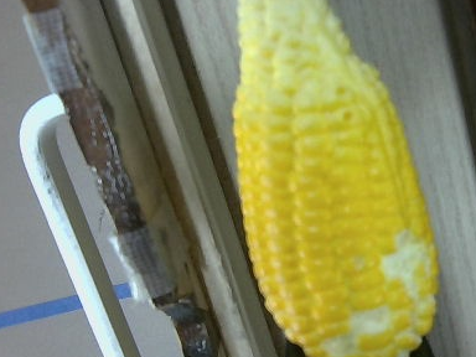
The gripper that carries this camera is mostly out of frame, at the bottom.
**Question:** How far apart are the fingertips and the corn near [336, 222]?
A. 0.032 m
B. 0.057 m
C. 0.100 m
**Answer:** B

